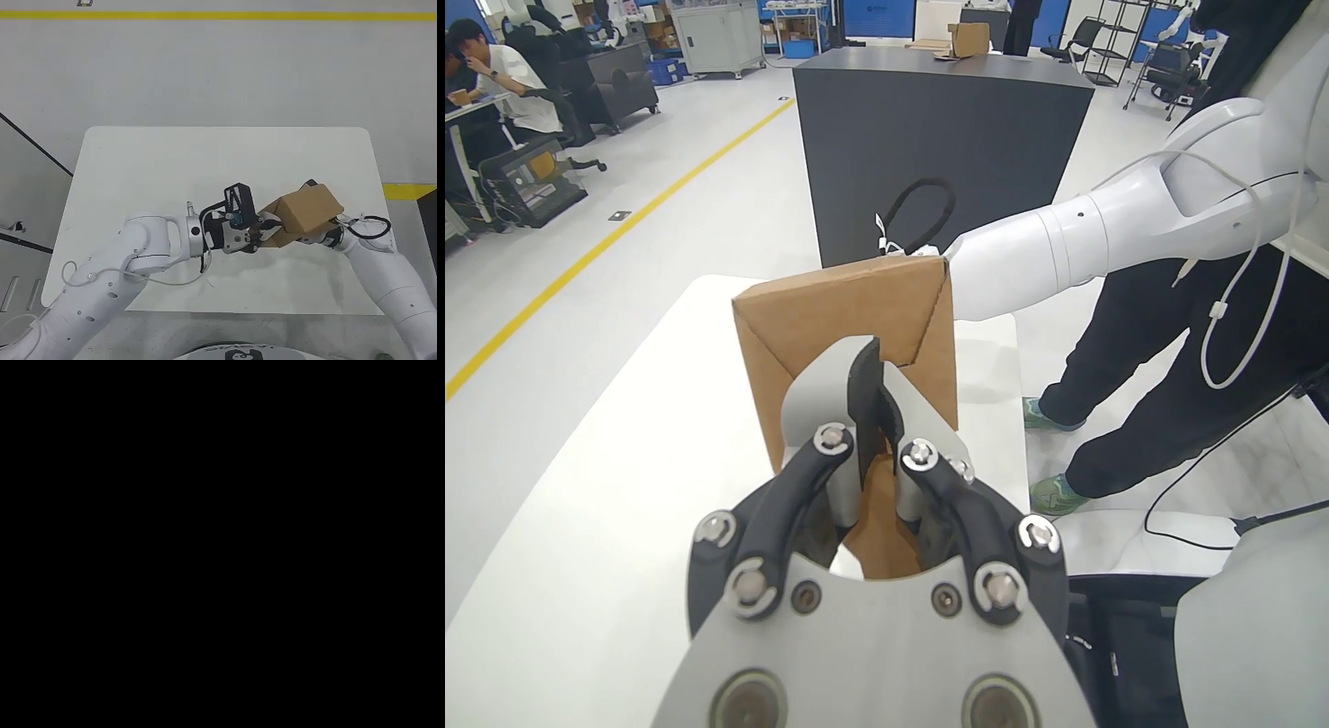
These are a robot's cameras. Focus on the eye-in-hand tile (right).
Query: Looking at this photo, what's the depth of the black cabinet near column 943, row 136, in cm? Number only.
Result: 83.2
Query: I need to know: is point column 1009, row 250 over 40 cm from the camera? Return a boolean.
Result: false
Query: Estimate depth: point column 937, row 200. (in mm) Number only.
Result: 958
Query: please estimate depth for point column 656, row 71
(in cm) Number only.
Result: 423.6
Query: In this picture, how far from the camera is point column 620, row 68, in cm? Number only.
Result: 292.1
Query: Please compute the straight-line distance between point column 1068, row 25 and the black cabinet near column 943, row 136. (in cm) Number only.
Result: 634.8
